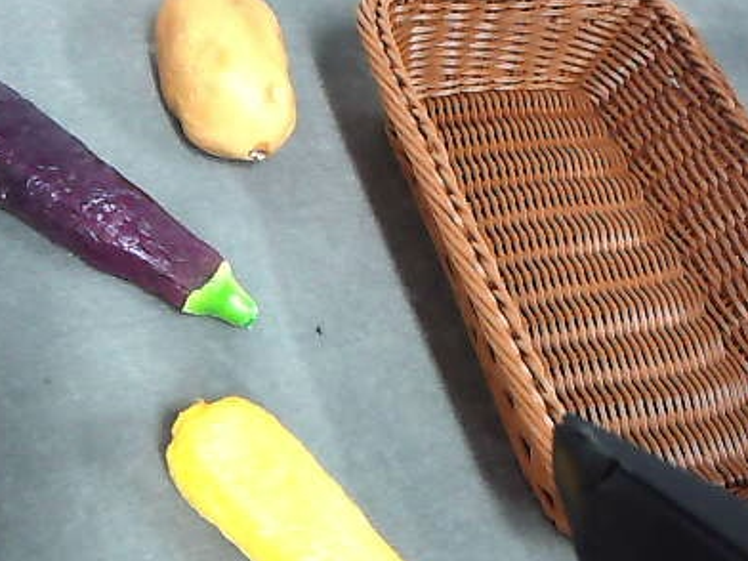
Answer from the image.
[request] Gripper needs to face the tan potato seen at (222,60). What's the shift across and up/down (centimeters)? Positive means right and down.
[reply] -1.9, -2.6
[request] What lateral offset do the fingertips have to make up to be aligned with the basket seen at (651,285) (centimeters)? Count right as positive.
[reply] 19.3
[request] Give the along-axis distance from the fingertip plane to the basket. (Unit: centimeters)
[reply] 28.9
[request] Suppose you drive the end effector forward by 11 cm. Would you still come up short of the tan potato seen at (222,60)?
[reply] Yes
